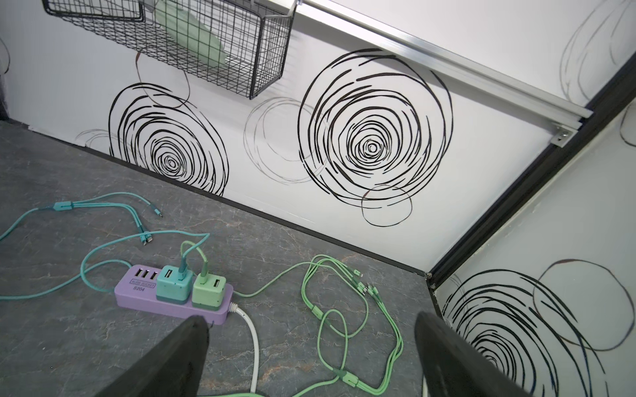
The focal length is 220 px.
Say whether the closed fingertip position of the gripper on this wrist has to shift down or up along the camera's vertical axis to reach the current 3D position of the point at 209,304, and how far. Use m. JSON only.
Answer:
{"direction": "down", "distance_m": 0.097}

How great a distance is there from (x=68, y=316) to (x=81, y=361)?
6.5 cm

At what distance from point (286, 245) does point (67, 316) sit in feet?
1.151

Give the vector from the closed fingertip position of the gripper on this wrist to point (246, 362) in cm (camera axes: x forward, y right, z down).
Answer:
(23.0, -9.3, 17.7)

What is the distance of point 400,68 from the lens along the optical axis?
1.322ft

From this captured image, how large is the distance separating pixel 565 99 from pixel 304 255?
0.549m

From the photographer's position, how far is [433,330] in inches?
3.22

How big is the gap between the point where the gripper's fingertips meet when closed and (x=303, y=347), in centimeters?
32.5

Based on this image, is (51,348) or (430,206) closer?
(51,348)

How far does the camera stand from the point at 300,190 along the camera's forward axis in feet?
1.852

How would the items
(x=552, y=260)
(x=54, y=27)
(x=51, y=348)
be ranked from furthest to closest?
1. (x=54, y=27)
2. (x=552, y=260)
3. (x=51, y=348)

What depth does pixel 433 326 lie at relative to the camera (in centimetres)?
8.2

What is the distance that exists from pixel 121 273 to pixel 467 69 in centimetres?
64.2

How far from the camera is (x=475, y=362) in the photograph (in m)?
0.065

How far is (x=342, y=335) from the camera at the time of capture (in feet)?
1.284

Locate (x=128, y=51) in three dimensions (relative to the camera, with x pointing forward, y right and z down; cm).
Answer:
(47.5, -38.9, -29.1)

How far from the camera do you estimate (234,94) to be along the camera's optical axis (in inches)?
18.97

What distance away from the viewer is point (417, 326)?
94 millimetres

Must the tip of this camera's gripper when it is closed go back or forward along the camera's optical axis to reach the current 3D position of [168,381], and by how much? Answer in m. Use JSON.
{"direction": "back", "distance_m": 0.025}

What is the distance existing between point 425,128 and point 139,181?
0.644 metres

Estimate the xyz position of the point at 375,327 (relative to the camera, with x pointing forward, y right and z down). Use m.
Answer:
(0.431, 0.126, 0.238)

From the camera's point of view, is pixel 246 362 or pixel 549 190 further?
pixel 549 190

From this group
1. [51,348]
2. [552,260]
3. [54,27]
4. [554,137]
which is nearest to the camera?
[51,348]

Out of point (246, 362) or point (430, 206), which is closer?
point (246, 362)

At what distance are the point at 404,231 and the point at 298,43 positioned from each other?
0.468 meters

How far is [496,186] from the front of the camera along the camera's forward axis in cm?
47.8

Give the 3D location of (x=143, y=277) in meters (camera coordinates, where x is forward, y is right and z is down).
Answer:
(0.338, -0.254, 0.116)
